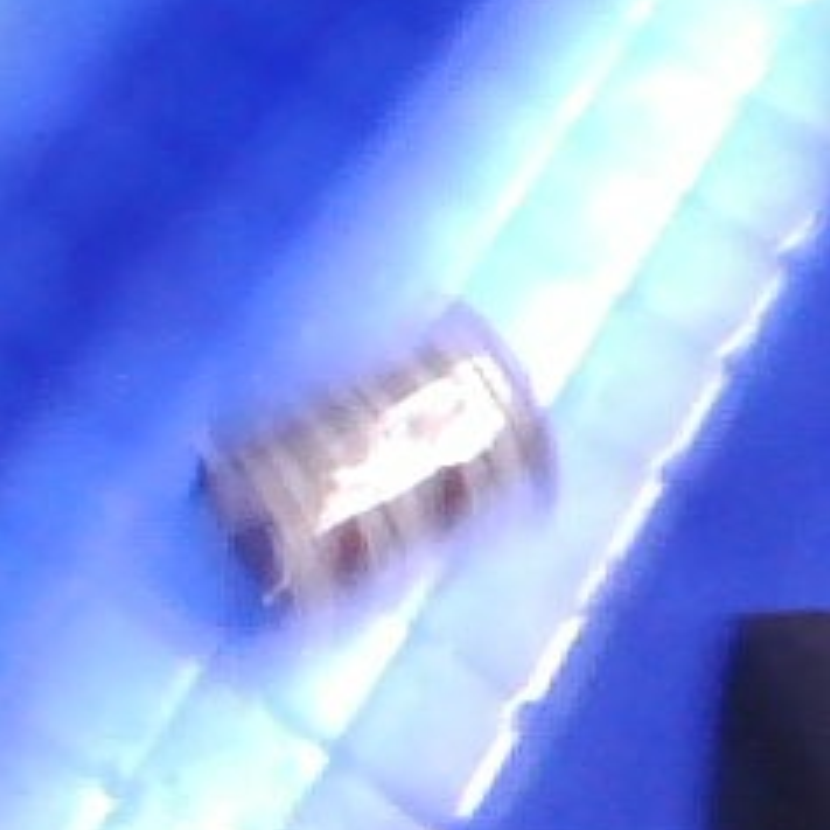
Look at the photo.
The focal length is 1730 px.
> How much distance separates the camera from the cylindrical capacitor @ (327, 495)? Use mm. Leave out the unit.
277
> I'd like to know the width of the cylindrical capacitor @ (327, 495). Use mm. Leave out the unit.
29
